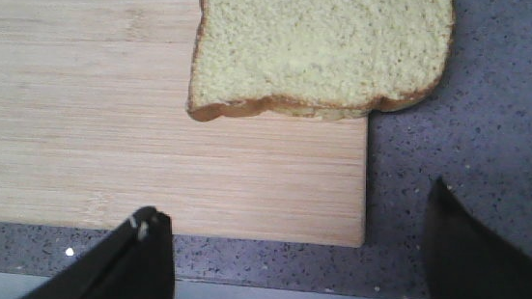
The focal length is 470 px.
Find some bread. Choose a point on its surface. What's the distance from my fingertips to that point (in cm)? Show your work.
Where the fingertips would meet: pixel (297, 237), depth ~ 11.7 cm
Bread: pixel (327, 22), depth ~ 26.4 cm
Forward = object depth - fingertip depth = 26.4 - 11.7 = 14.7 cm
Right of the fingertips ~ 2.1 cm
Down from the fingertips ~ -7.9 cm
Straight-line distance = sqrt(forward**2 + right**2 + down**2) = sqrt(14.7**2 + 2.1**2 + (-7.9)**2) = 16.8 cm
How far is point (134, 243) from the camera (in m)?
0.094
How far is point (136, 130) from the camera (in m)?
0.273
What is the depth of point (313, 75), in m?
0.256
